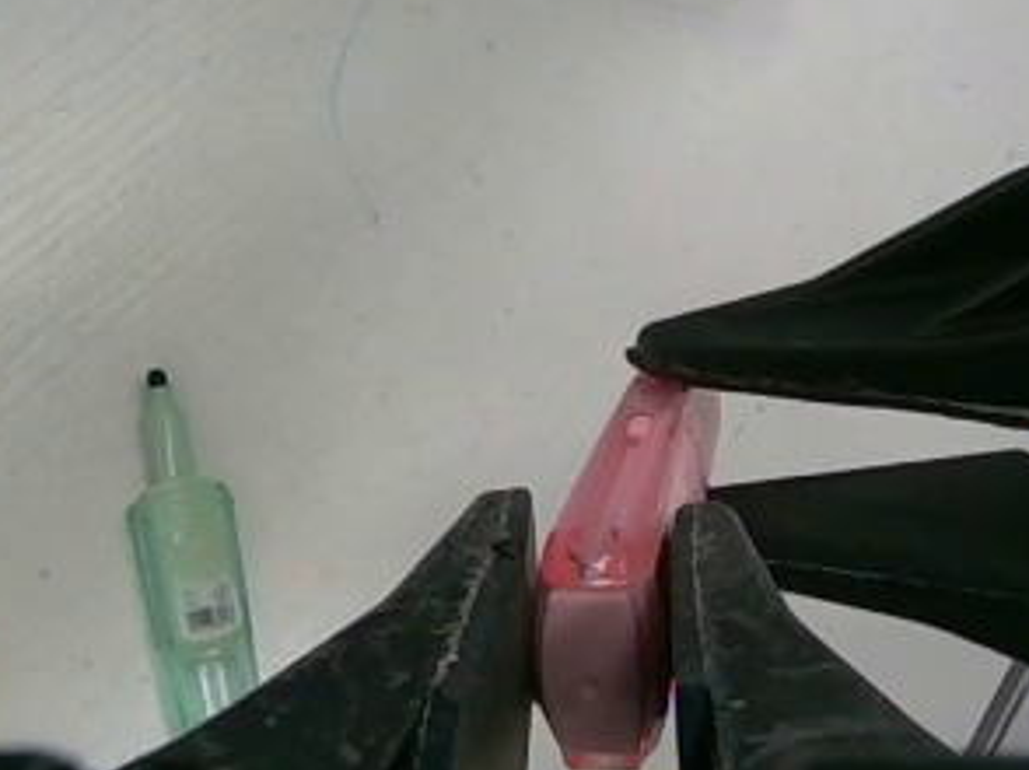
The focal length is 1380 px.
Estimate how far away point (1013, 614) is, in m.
0.180
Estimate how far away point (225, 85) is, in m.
0.410
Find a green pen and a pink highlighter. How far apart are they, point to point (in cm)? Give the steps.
Green pen: at (180, 519), depth ~ 37.0 cm
Pink highlighter: at (600, 642), depth ~ 13.5 cm
Offset in the image plane ~ 12.4 cm
Depth offset = 37.0 - 13.5 = 23.5 cm
Straight-line distance = sqrt(offset in the image plane**2 + depth offset**2) = sqrt(12.4**2 + 23.5**2) = 26.6 cm
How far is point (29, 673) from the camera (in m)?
0.355
